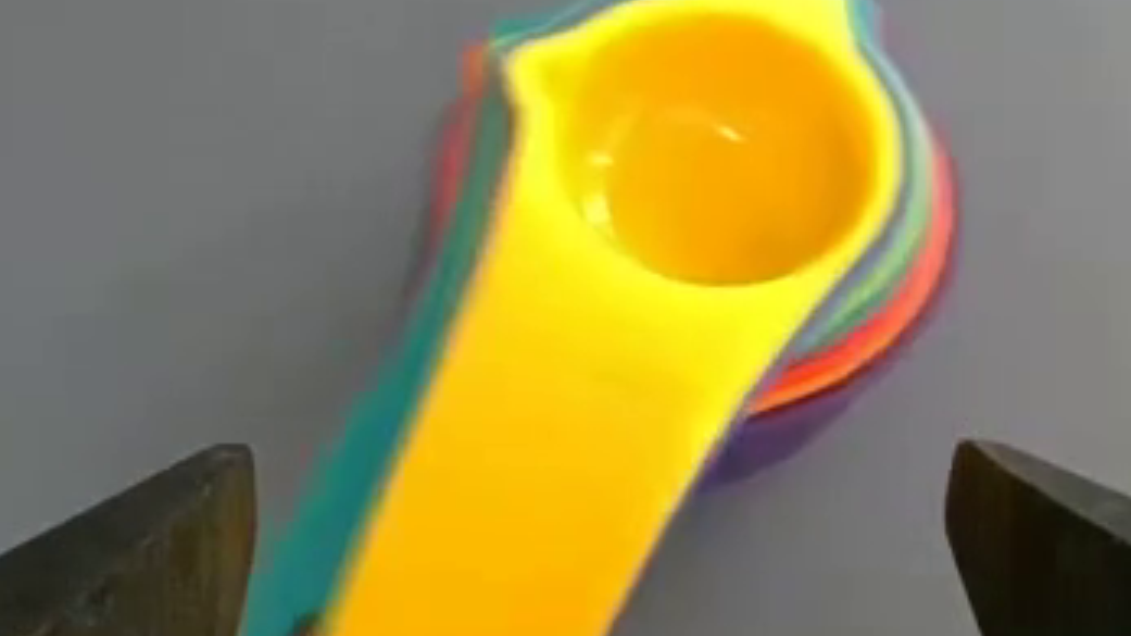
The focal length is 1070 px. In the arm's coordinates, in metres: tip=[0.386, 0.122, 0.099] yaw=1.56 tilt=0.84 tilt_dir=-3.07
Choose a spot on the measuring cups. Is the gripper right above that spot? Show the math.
Measuring cups: at (630, 360)
Where the gripper would land: (633, 570)
Offset right in the picture ≈ 0.001 m
Offset up in the picture ≈ 0.026 m
Picture right, in the arm's axes = (cos(yaw), sin(yaw)) = (cos(1.56), sin(1.56)) = (0.011, 1.000)
Picture up, in the arm's axes = (-sin(yaw), cos(yaw)) = (-1.000, 0.011)
Move = offset right × picture right + offset up × picture up = 0.001 × (0.011, 1.000) + 0.026 × (-1.000, 0.011) = (-0.026, 0.001) m
New position = tip + move = (0.386, 0.122) + (-0.026, 0.001) = (0.360, 0.123) m
Length of the move = √((-0.026)² + 0.001²) = 0.026 m
Lined up (within 0.02 m)? 0.026 ≥ 0.02, so no
